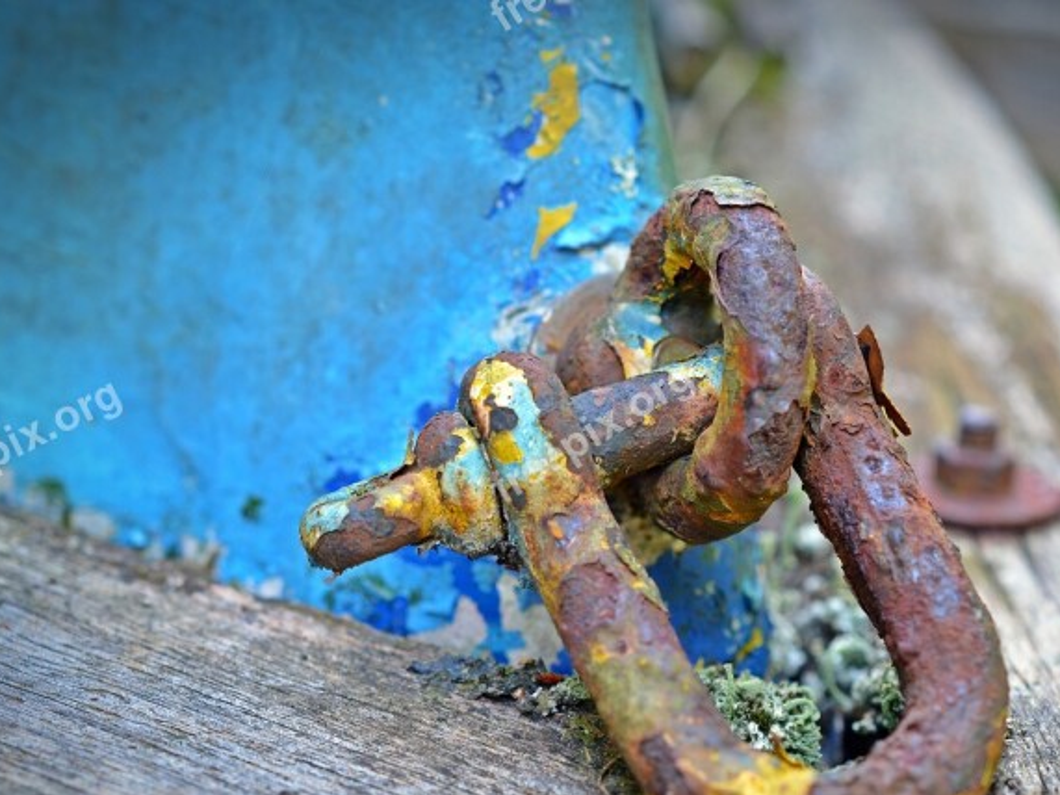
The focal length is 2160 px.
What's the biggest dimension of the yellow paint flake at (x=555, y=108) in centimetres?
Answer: about 2.0 cm
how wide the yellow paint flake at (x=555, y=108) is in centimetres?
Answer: about 1.0 cm
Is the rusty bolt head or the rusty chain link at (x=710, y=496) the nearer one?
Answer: the rusty chain link
